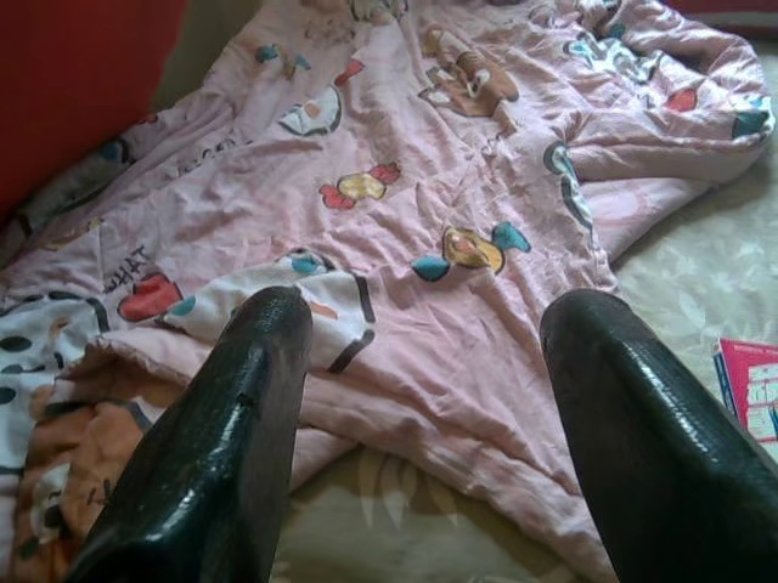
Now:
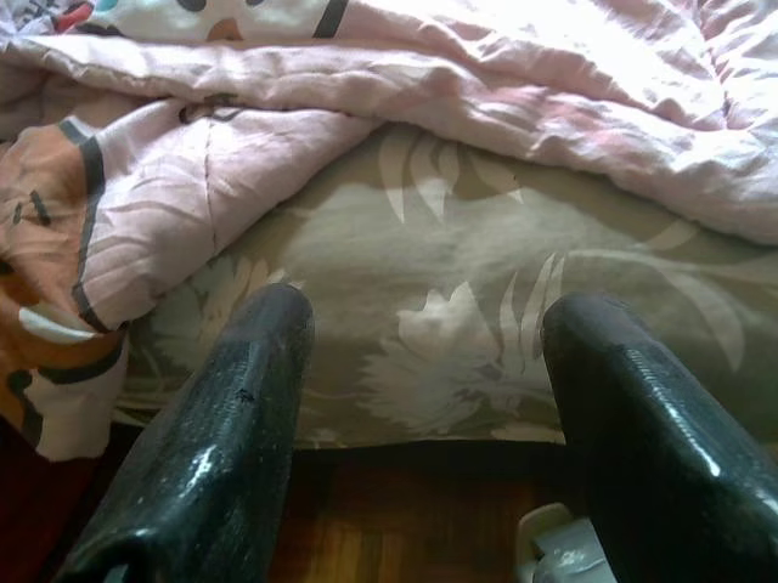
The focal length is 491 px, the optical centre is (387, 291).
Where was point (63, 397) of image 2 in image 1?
out of view
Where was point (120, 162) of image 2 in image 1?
hidden
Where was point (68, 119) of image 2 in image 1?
[137, 403]
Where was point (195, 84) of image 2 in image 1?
hidden
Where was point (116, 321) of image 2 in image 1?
out of view
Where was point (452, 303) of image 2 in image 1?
out of view
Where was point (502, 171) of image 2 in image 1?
[446, 494]
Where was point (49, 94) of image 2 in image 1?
[126, 377]
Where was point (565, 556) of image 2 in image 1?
out of view
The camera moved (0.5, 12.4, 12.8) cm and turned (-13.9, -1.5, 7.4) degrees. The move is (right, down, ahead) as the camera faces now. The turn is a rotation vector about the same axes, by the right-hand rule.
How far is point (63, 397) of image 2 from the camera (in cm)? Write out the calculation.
Same point in image 1: out of view, so can't triangulate
Estimated depth ≈ 26.7 cm
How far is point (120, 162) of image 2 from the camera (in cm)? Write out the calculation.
Same point in image 1: hidden, so can't triangulate
Estimated depth ≈ 27.7 cm
